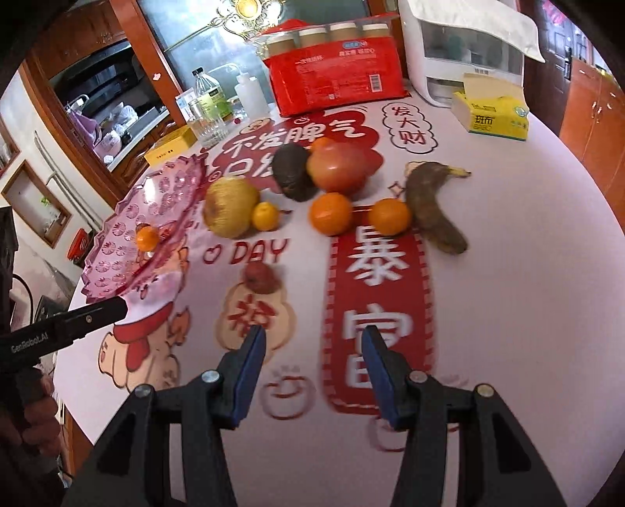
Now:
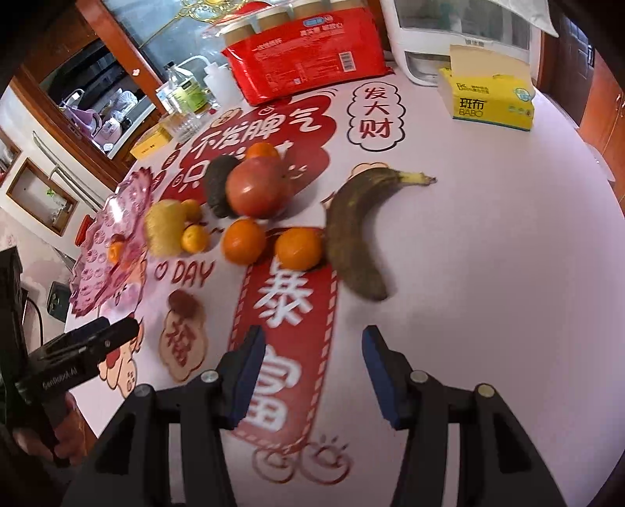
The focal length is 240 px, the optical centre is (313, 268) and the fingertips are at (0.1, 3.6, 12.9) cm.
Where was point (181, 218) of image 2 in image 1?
[252, 193]
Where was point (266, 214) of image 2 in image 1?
[351, 191]
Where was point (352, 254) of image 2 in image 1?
[438, 216]
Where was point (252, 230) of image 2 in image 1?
[341, 202]
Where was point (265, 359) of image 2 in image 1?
[372, 317]
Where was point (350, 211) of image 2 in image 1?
[427, 187]
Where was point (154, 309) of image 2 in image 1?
[205, 294]
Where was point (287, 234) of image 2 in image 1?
[377, 205]
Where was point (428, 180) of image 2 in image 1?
[466, 173]
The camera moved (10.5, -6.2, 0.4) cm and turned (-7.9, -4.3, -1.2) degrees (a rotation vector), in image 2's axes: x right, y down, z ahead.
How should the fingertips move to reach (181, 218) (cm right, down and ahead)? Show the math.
Same point in image 1: (252, 193)
Lens distortion: too large to triangulate
Depth by eye ~ 23.9 cm
Right of the camera ~ -15.1 cm
Down from the camera ~ -5.7 cm
From the fingertips = (right, down, depth) - fingertips = (-15.1, -5.7, 23.9) - (0.1, 3.6, 12.9) = (-15.2, -9.3, 11.0) cm
Would the fingertips close on that exact spot? no
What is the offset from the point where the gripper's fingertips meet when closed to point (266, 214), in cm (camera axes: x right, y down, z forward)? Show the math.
Same point in image 1: (351, 191)
Lens distortion: small
With the camera's turn undone = (351, 191) rotated by (7.9, 4.3, 1.2) degrees = (375, 152)
Parallax in x = 375 - 266 = 109 px
Pixels from centre = 375 - 313 = 62 px
Depth = (focal length * move right - pixels from centre * move ahead) / parallax = (240 * 10.5 - 62 * 0.4) / 109 = (2520 - 24.8) / 109 = 2495.2 / 109 = 22.9 cm
Right of the camera ~ -4.6 cm
Down from the camera ~ -5.3 cm
From the fingertips = (right, down, depth) - fingertips = (-4.6, -5.3, 22.9) - (0.1, 3.6, 12.9) = (-4.7, -8.9, 10.0) cm
Would the fingertips close on that exact spot? no
